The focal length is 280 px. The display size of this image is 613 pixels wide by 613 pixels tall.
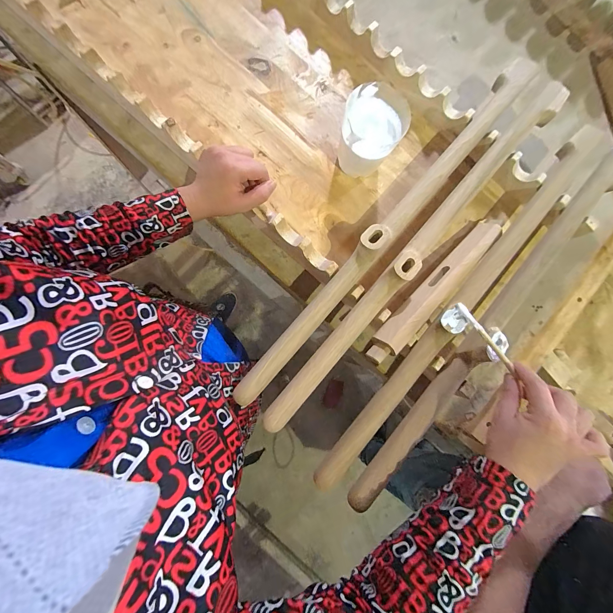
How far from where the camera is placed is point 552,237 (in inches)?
16.72

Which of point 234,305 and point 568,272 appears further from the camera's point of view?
point 234,305

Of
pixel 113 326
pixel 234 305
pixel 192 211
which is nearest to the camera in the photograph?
pixel 113 326

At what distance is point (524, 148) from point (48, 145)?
180.5 cm

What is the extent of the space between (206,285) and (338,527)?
1.214 metres

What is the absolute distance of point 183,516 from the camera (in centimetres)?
19.2

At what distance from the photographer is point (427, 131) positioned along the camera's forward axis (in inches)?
18.96

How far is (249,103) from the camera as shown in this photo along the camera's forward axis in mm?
455

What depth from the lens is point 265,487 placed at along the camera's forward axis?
1311 millimetres

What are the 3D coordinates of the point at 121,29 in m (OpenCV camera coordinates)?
(-0.291, -0.434, 0.441)

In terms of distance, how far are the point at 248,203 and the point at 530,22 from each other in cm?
68.8

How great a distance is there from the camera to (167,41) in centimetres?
45.2

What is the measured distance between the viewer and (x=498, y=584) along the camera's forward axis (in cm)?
36.8

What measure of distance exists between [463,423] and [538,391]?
18.5 cm

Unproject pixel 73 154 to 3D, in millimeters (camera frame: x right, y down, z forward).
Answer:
(-1075, -698, 1296)

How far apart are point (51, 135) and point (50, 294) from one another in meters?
1.669

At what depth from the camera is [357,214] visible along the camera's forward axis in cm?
45.5

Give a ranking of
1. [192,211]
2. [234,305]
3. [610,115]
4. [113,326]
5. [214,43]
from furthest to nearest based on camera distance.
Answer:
[234,305] → [610,115] → [214,43] → [192,211] → [113,326]

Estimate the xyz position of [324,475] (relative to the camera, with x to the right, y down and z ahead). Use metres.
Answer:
(0.023, 0.211, 0.352)

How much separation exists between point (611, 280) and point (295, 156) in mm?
778

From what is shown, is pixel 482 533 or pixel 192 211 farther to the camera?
pixel 192 211

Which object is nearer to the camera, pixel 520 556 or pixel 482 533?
pixel 482 533

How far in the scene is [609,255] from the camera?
54.0 centimetres
